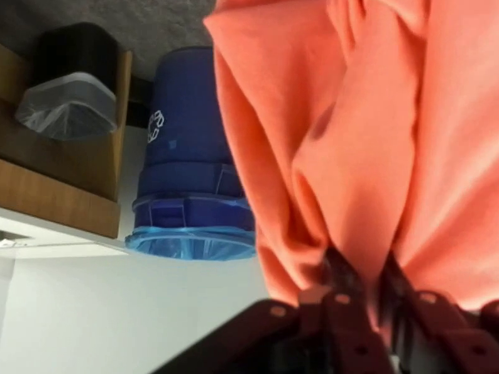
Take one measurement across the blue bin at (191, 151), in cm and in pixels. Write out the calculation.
Actual size ≈ 100.7 cm
Opposite edges: (190, 47), (190, 259)
Size in the image = 259 - 47 = 212 px
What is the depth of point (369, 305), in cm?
15.5
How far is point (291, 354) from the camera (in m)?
0.120
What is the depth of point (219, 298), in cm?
222.4
